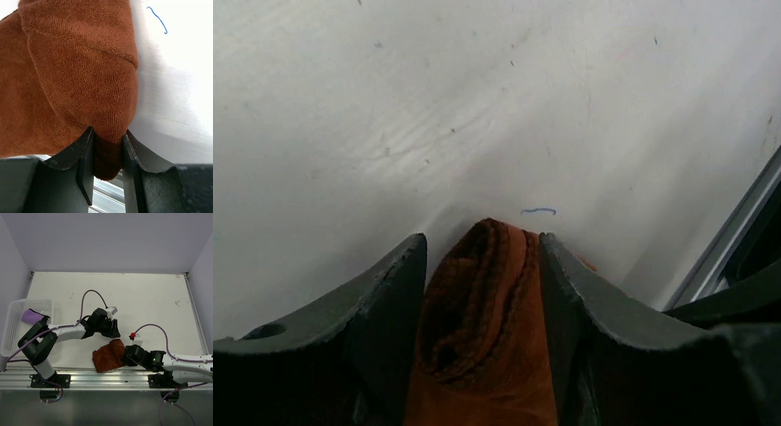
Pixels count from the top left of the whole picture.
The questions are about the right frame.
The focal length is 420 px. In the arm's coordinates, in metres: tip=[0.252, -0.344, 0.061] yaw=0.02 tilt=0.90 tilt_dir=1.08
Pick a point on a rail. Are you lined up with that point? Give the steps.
Rail: pixel (759, 197)
Where the gripper would land if lowered straight down: (427, 214)
Gap right in the image ≈ 0.305 m
Gap up in the image ≈ -0.017 m (as if seen from straight overhead; perspective puts the point's pixel above the landing spot)
Image right, in the arm's axes = (cos(yaw), sin(yaw)) = (cos(0.02), sin(0.02)) = (1.000, 0.020)
Image up, in the arm's axes = (-sin(yaw), cos(yaw)) = (-0.020, 1.000)
Move = gap right · image right + gap up · image up = 0.305 · (1.000, 0.020) + (-0.017) · (-0.020, 1.000) = (0.305, -0.011) m
New position = tip + move = (0.252, -0.344) + (0.305, -0.011) = (0.557, -0.355) m
Distance to move = √(0.305² + (-0.011)²) = 0.305 m
Lined up (within 0.02 m)? 0.305 ≥ 0.02, so no
